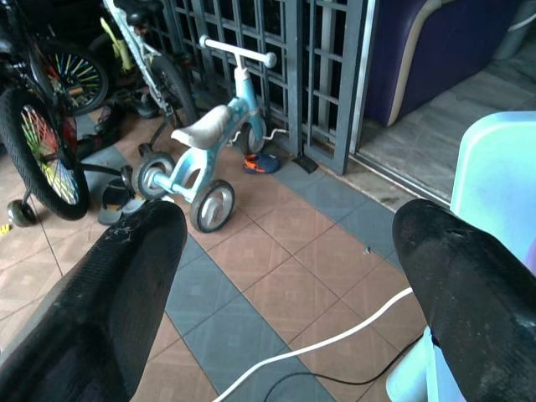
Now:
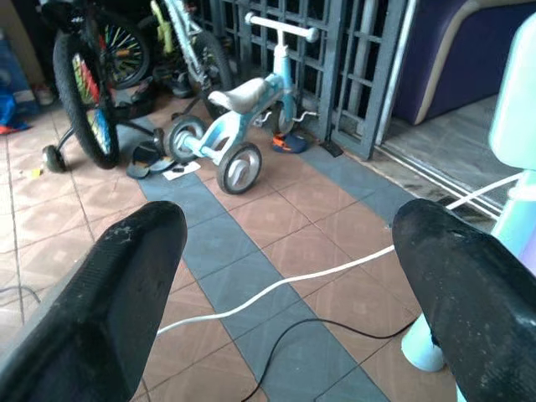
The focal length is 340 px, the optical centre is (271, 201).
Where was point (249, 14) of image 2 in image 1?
[203, 37]
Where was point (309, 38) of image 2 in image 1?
[267, 63]
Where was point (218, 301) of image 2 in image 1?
[204, 359]
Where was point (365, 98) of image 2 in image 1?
[334, 111]
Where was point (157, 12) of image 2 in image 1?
[108, 31]
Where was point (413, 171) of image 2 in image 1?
[389, 181]
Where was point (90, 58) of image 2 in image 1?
[40, 106]
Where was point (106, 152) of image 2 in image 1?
[74, 200]
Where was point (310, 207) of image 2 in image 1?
[288, 237]
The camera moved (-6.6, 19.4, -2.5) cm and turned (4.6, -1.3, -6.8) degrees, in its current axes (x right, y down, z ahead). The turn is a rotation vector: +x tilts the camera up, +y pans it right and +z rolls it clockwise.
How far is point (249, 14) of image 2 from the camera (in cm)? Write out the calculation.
Same point in image 1: (203, 37)
Lens distortion: small
With the camera's turn undone = (203, 37) rotated by (-4.6, 1.3, 6.8) degrees = (231, 64)
Parallax in y = 64 − 14 = 50 px
Pixels from centre = 64 − 201 = -137 px
Depth = (focal length × move down − pixels from centre × move ahead) ÷ parallax = (340 × 19.4 − (-137) × (-2.5)) ÷ 50 = (6596 − 342.5) ÷ 50 = 6253.5 ÷ 50 = 125.1 cm
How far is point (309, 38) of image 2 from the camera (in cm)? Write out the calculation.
Same point in image 1: (267, 63)
Lens distortion: small
With the camera's turn undone = (267, 63) rotated by (-4.6, 1.3, 6.8) degrees = (289, 95)
Parallax in y = 95 − 38 = 57 px
Pixels from centre = 95 − 201 = -106 px
Depth = (focal length × move down − pixels from centre × move ahead) ÷ parallax = (340 × 19.4 − (-106) × (-2.5)) ÷ 57 = (6596 − 265) ÷ 57 = 6331 ÷ 57 = 111.1 cm
